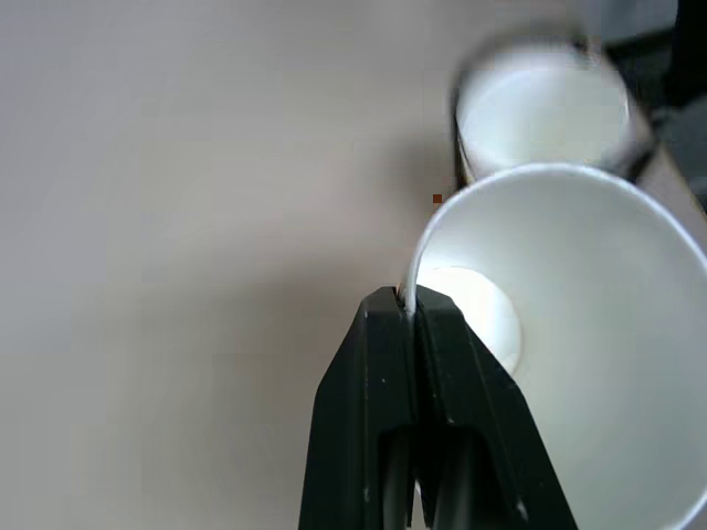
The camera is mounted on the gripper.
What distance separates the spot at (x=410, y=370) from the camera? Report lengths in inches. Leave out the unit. 2.6
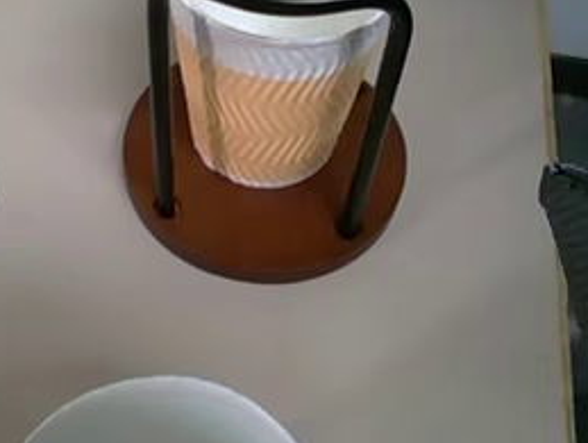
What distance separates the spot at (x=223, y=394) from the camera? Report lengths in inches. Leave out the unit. 8.1
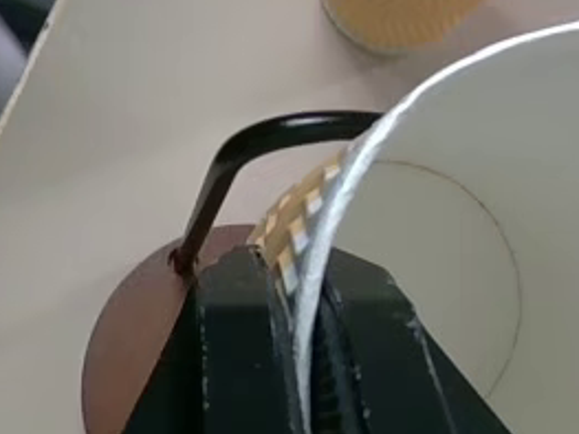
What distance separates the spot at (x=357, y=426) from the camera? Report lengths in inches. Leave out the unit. 2.7
